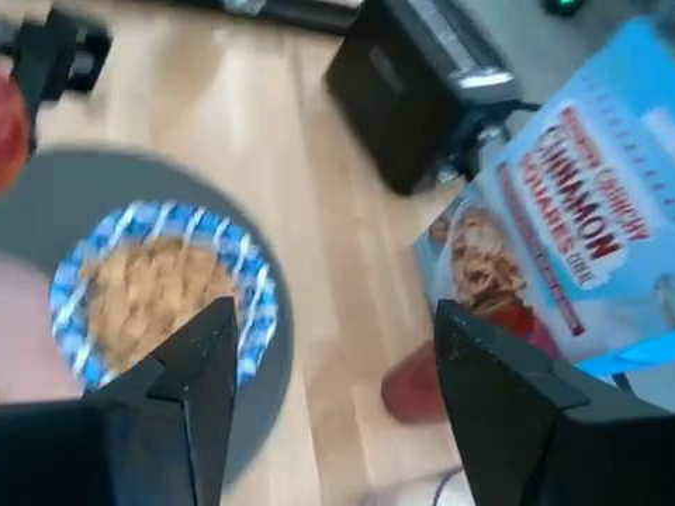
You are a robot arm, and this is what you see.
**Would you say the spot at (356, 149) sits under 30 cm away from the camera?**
No.

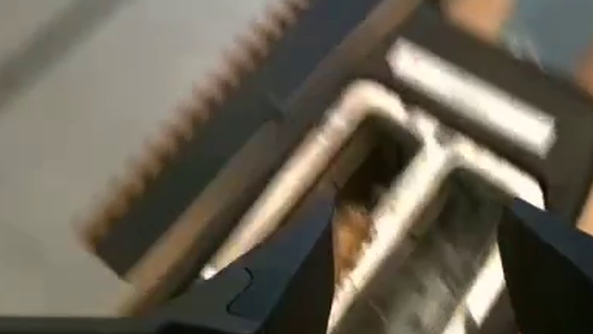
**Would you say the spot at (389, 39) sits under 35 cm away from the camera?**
Yes.

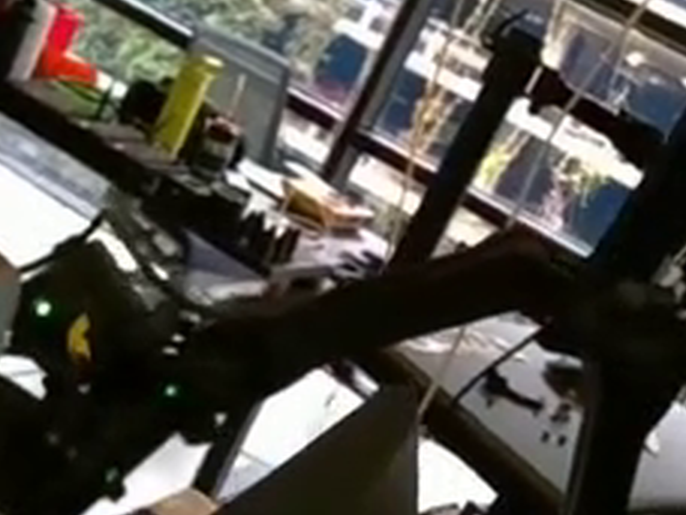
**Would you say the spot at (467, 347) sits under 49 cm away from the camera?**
No.

